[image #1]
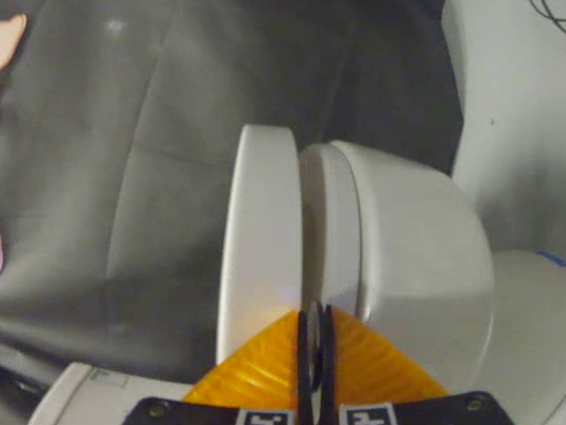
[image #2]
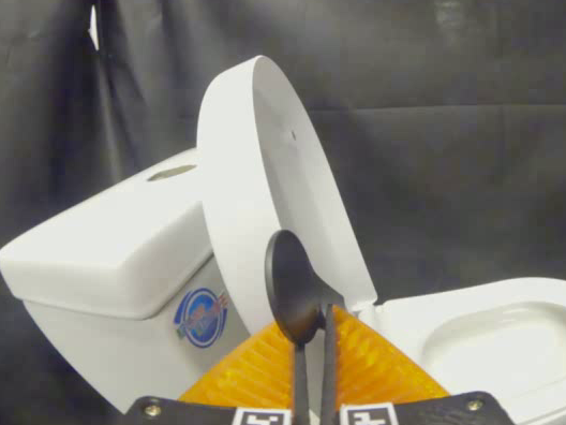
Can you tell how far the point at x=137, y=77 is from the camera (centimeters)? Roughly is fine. roughly 59 centimetres
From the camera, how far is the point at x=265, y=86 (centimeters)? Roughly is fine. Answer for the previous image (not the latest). roughly 65 centimetres
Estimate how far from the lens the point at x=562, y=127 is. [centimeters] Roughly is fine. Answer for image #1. roughly 43 centimetres
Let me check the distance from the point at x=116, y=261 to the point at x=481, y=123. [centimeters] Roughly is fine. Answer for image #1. roughly 88 centimetres
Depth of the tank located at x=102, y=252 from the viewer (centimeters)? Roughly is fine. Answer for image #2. roughly 15 centimetres
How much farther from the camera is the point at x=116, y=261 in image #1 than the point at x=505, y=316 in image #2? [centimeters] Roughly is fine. 28 centimetres
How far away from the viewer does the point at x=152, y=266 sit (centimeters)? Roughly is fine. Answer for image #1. roughly 75 centimetres
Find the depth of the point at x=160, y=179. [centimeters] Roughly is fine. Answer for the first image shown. roughly 69 centimetres
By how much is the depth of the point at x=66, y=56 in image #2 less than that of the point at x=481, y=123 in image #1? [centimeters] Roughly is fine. 17 centimetres
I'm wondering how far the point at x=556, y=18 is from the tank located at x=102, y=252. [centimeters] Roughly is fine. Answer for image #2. roughly 89 centimetres
